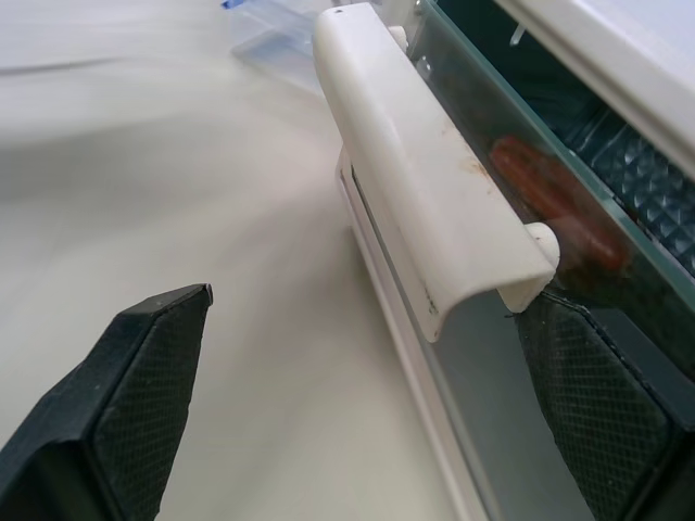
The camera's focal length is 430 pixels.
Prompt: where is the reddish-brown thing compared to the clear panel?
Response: it's behind the clear panel, inside the container.

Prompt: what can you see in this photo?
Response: there's a white handle on a clear-fronted container, a reddish-brown sausage-like thing, some clear plastic, a pale surface and two black gripper fingers.

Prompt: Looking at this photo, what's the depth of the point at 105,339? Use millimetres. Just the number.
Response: 67

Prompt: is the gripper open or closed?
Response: open

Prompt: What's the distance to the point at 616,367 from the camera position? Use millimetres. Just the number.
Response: 64

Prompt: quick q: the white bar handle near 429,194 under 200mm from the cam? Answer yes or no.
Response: yes

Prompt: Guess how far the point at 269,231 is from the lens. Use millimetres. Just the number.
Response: 274

